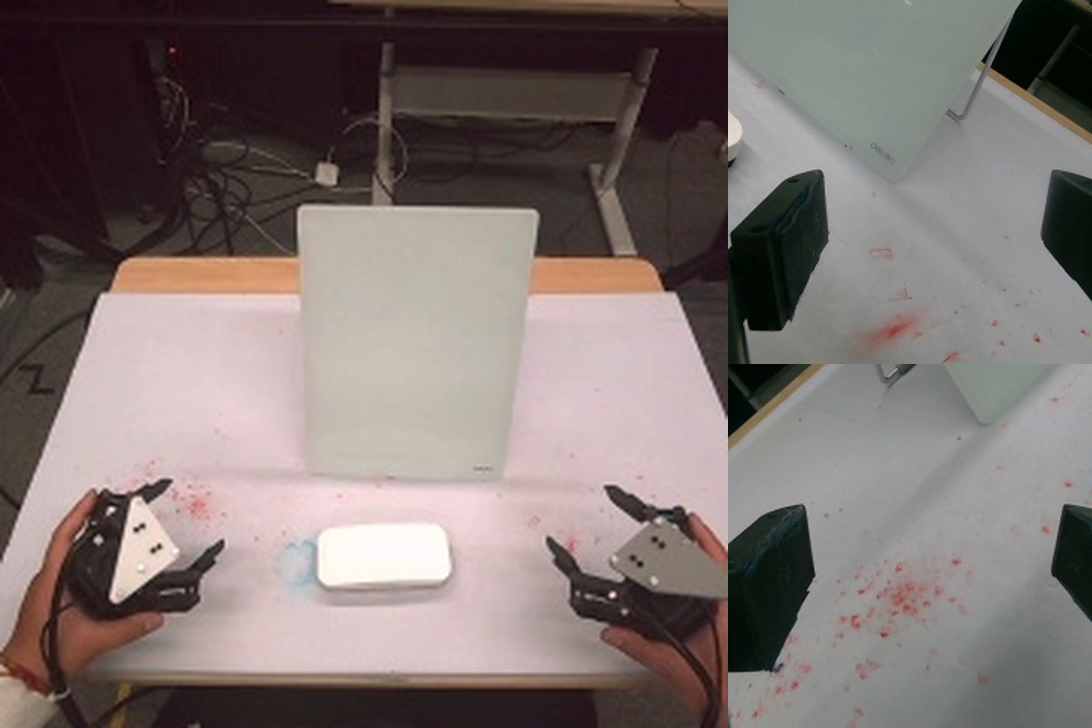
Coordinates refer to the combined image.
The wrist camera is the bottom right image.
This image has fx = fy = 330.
Q: Tell me if the point at 967,496 is beyond 7.7 cm from the camera.
A: yes
Q: How far into the scene is the point at 1013,470, counting from the camera in centimeters? Round it.
A: 19
Q: What's the camera's distance to the point at 886,496 in centimeters? Round it.
A: 22
Q: What's the distance from my viewpoint to the point at 892,670 in centimeters? Round it.
A: 15
Q: how far is it the point at 1013,470 to the point at 1038,396
Answer in centimeters. Round it.
A: 7
Q: Which one's nearer, the point at 819,397 or the point at 1038,396?
A: point at 1038,396
Q: From the camera, how far is the point at 894,587 in centimeters? Round it.
A: 18
